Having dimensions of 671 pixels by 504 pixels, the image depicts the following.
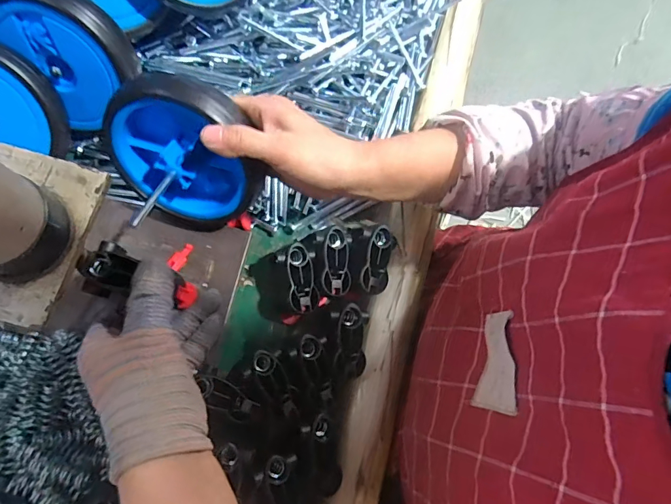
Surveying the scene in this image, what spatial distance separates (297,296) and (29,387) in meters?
0.240

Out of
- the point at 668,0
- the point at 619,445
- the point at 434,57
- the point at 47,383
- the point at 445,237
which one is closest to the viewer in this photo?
the point at 619,445

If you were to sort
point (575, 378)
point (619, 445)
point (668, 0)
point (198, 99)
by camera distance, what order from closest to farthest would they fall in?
point (619, 445) < point (575, 378) < point (198, 99) < point (668, 0)

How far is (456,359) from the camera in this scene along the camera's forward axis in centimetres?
32.6

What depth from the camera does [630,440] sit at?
0.184 metres

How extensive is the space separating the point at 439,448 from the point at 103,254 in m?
0.266

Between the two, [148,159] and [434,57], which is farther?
[434,57]

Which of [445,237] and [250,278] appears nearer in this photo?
[250,278]

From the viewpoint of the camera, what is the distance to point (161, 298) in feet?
0.903

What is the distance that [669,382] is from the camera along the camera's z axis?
17.0 cm

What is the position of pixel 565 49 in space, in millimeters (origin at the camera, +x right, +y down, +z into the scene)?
(816, -719, 1552)

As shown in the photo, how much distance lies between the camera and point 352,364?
0.367 meters

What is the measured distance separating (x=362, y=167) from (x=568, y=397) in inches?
8.09

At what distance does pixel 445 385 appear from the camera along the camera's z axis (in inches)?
12.76

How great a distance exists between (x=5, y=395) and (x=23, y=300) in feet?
0.720

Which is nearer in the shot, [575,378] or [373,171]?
[575,378]

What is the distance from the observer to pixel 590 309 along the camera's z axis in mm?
215

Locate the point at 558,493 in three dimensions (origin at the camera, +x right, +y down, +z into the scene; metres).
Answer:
(0.108, 0.118, 0.213)

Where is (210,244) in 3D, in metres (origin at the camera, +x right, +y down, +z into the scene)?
(-0.121, -0.007, 0.423)

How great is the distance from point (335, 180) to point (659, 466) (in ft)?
0.825

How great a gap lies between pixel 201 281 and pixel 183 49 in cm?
24.2

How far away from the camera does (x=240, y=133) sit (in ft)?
1.031

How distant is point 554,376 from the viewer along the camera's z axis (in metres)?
0.235
